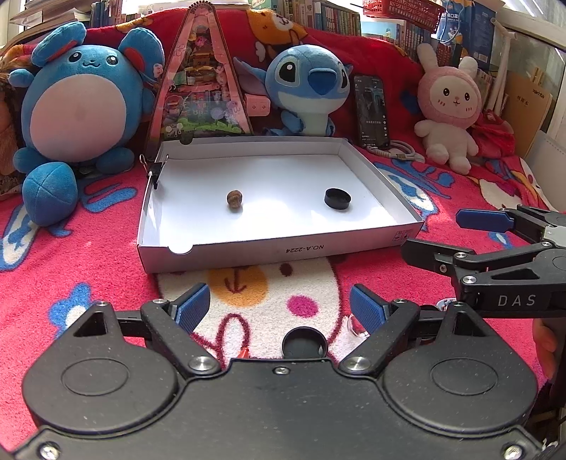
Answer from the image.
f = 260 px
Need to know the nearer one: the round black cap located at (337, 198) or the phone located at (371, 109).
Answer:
round black cap
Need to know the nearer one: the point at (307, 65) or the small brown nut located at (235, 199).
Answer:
small brown nut located at (235, 199)
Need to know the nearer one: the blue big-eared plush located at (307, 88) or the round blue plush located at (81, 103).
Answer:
round blue plush
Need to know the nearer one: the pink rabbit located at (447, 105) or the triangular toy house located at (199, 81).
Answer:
triangular toy house
